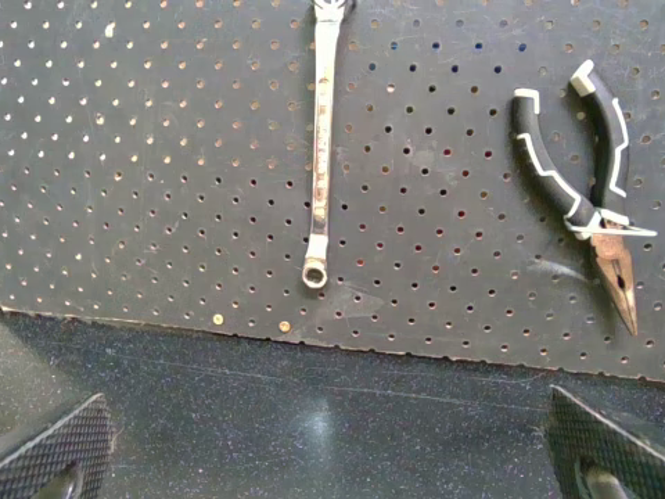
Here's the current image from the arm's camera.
How far ahead of the fingertips is the pliers, measured along the gripper's pointing direction, in cm? A rough figure will do. Write numbers in words. Twenty centimetres.
In order to align with the pliers, should the arm translate left or right? Right.
Given the gripper's current pointing direction, how far ahead of the fingertips is the pegboard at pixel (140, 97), in cm? A rough figure will do. Write numbers in words. Twenty-five centimetres.
I'd like the distance from the camera to the wrench. [cm] A rough figure will do. Write numbers in words. Thirty-three centimetres.
